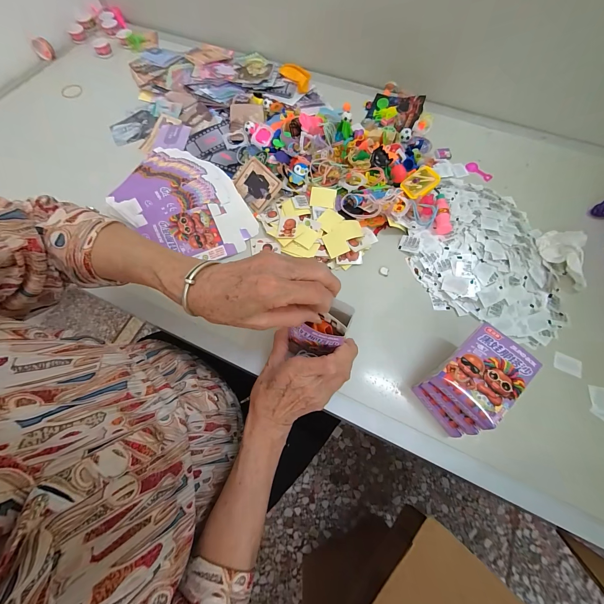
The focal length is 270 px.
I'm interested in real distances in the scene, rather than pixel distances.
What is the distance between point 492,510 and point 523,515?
0.304 feet

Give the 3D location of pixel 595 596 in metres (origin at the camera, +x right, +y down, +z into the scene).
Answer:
(0.771, 0.775, 0.708)

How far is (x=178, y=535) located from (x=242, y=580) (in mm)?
89

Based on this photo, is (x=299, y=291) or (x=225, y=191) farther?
(x=225, y=191)

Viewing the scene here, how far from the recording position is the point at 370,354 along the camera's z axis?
362 millimetres

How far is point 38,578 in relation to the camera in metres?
0.156

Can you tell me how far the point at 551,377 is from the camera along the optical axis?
1.130ft

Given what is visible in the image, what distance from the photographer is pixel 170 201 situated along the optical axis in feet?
1.331

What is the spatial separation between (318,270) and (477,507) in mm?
994

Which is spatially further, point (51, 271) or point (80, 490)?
point (51, 271)

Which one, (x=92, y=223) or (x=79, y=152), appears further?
(x=79, y=152)

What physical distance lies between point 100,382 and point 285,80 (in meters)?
0.633

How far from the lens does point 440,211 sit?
1.314ft

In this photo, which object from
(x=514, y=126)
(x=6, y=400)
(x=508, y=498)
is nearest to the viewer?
(x=6, y=400)

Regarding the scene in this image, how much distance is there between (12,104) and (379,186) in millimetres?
761

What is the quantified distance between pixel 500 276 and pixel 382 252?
6.30 inches

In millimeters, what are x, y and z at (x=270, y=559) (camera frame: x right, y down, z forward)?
(-90, 735, 770)

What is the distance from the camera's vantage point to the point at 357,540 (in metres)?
0.769

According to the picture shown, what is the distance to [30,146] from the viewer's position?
1.802 ft

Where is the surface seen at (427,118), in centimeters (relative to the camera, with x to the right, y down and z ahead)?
(24.6, -35.8, 52.7)

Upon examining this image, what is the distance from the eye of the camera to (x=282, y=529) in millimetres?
793

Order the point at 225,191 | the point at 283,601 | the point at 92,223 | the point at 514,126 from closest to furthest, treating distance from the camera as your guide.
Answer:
the point at 92,223 → the point at 225,191 → the point at 514,126 → the point at 283,601

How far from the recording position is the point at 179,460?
0.272 meters
